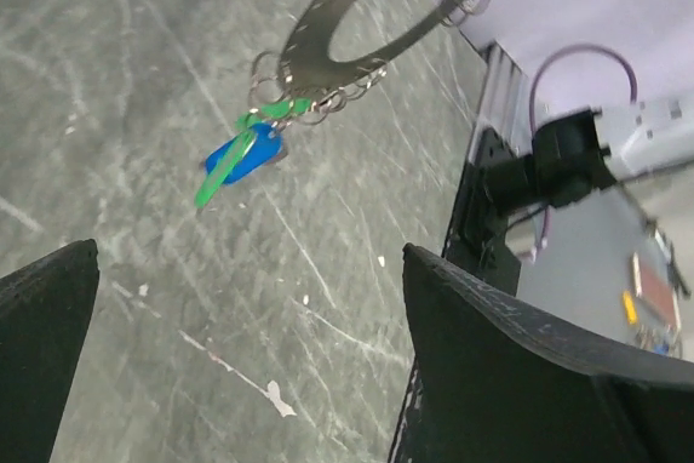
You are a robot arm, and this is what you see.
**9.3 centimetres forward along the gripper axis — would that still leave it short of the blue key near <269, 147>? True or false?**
true

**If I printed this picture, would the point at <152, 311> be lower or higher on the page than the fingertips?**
lower

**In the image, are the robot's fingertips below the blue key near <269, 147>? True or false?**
true

